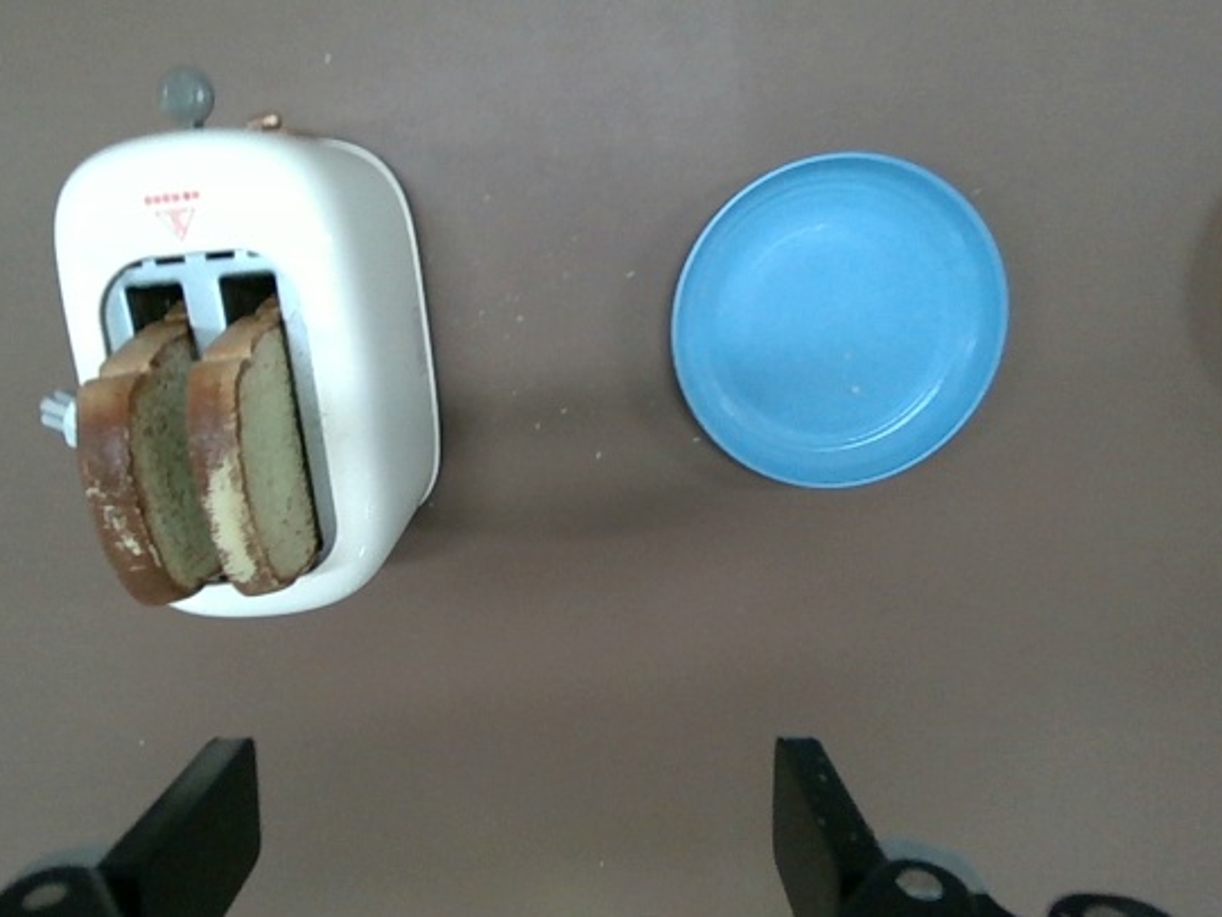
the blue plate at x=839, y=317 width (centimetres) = 20.0
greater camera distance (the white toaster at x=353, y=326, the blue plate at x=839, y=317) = blue plate
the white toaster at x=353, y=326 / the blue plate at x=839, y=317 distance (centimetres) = 29.7
